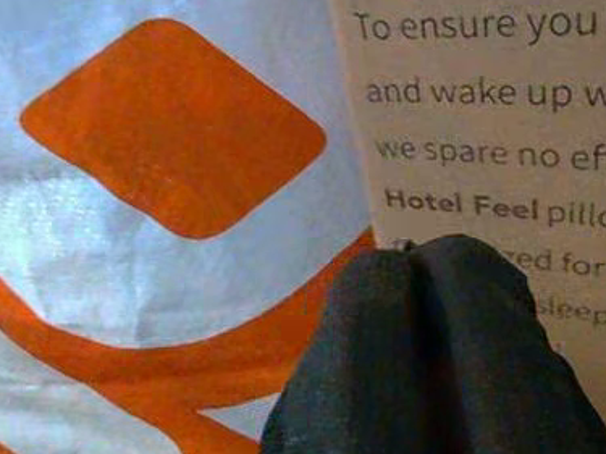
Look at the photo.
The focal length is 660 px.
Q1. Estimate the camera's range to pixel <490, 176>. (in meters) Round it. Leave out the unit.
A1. 0.14

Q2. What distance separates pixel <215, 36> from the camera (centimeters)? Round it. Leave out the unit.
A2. 16

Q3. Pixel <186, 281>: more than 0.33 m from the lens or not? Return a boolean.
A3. false

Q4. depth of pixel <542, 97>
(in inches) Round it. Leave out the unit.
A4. 5

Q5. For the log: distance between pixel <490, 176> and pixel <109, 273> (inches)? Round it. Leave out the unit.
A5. 5

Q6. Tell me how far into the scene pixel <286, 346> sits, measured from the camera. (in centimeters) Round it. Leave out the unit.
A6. 22

